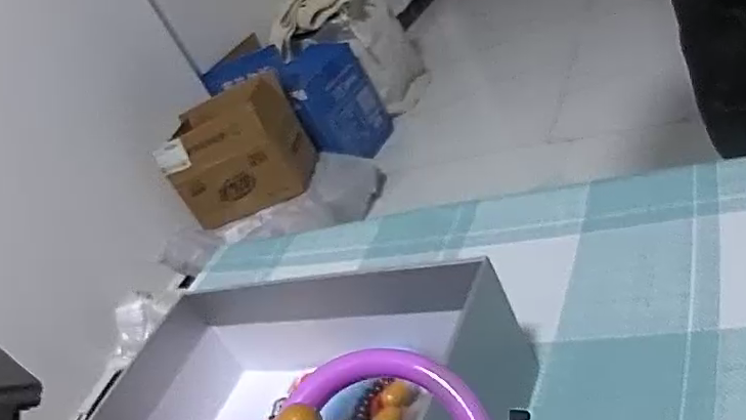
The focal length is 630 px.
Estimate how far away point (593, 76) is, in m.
1.38
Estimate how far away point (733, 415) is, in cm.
19.8
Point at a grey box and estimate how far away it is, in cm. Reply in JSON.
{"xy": [223, 359], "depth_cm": 34.4}
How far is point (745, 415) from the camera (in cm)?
19.5
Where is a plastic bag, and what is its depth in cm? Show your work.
Location: (342, 187)
Edge pixels: (166, 246), (381, 172)
Apparent size = √((381 − 166)² + (246 − 172)²) = 227 px
Real size ≈ 48.8 cm
Distance = focal length × real size ÷ apparent size = 630 × 48.8 ÷ 227 = 135.4 cm
